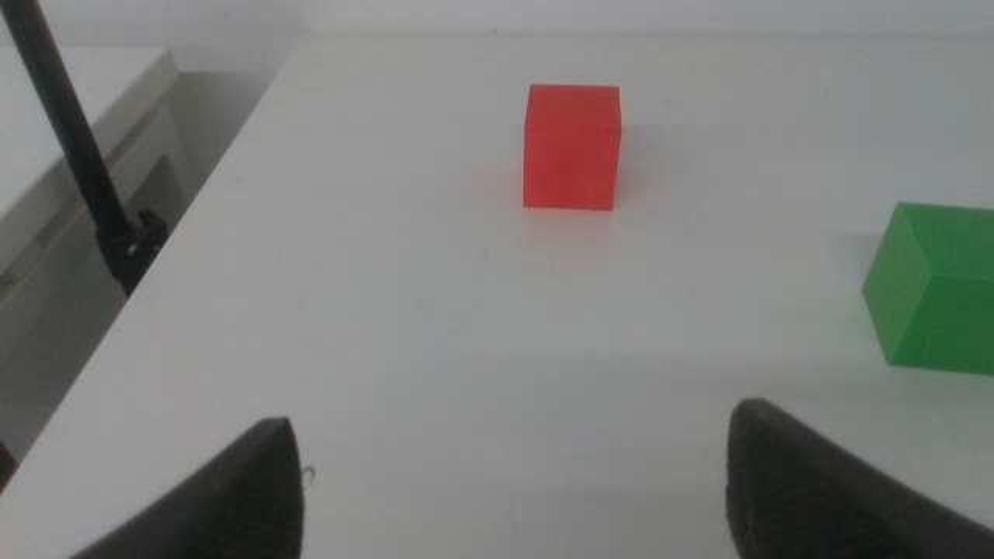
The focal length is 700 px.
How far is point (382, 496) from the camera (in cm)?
25.7
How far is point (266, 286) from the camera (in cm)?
34.9
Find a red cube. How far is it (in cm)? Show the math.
Position in the image: (573, 148)
Endpoints: (570, 208), (574, 85)
Size in pixels = sqrt((574 - 570)^2 + (208 - 85)^2) = 123 px
Actual size ≈ 6.8 cm
Distance from the camera = focal length * actual size / size in pixels = 700 * 6.8 / 123 = 38.7 cm
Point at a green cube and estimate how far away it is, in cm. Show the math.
Position in the image: (935, 288)
Endpoints: (927, 205), (927, 368)
Size in pixels = 368 - 205 = 163 px
Actual size ≈ 6.9 cm
Distance from the camera = focal length * actual size / size in pixels = 700 * 6.9 / 163 = 29.6 cm
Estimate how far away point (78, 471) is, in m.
0.268
